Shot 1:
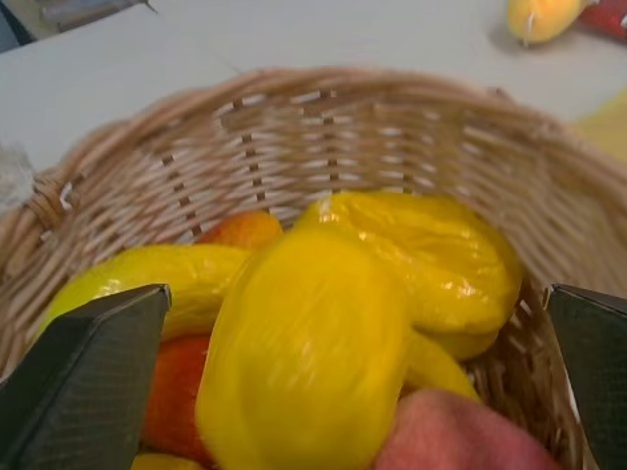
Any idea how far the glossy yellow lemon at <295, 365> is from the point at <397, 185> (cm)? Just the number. 11.0
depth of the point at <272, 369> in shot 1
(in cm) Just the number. 11.3
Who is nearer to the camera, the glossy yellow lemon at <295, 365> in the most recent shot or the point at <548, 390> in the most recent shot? glossy yellow lemon at <295, 365> in the most recent shot
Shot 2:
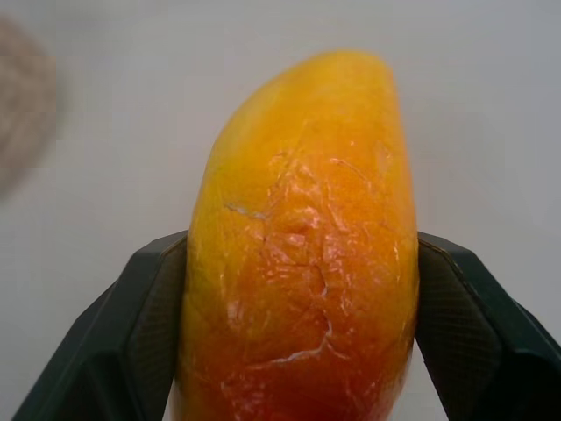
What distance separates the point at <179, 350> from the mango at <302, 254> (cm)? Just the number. 3.3
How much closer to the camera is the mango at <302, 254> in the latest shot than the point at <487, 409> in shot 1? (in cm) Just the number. 7.6
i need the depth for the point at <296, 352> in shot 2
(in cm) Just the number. 6.1
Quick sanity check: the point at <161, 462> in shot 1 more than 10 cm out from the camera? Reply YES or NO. YES
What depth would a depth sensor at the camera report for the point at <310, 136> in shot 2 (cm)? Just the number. 6.9
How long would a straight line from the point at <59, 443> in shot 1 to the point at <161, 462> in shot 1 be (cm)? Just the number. 8.7
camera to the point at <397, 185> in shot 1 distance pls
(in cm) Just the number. 20.5
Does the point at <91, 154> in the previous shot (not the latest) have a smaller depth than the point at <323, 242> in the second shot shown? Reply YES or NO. NO
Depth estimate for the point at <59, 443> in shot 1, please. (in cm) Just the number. 6.1
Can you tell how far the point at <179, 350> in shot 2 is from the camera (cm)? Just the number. 7.0
